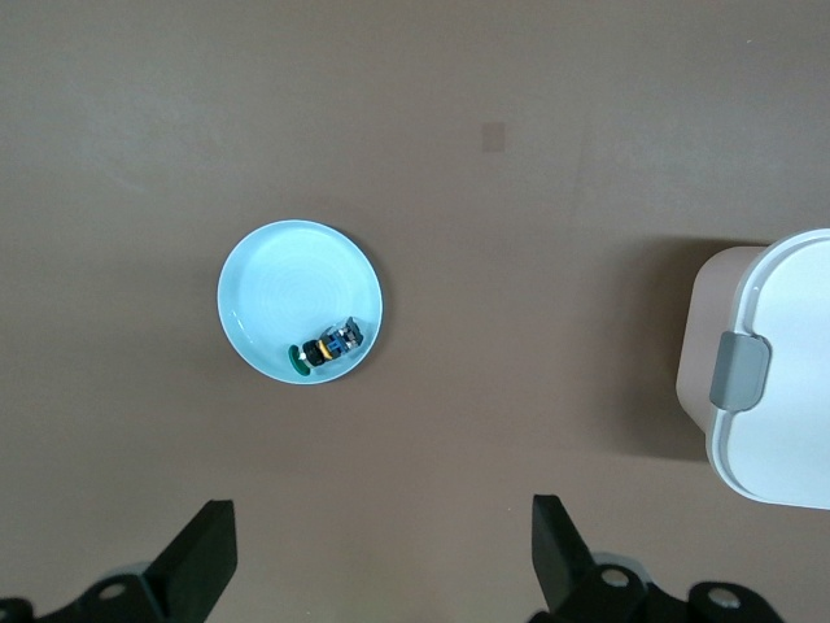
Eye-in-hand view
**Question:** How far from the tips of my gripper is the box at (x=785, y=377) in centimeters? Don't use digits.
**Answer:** thirty-nine centimetres

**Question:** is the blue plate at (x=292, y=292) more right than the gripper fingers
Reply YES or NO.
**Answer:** NO

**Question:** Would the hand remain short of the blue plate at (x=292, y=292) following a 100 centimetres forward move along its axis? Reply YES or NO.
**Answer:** NO

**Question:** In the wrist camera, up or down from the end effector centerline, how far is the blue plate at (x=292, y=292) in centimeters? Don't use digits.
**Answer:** up: five centimetres

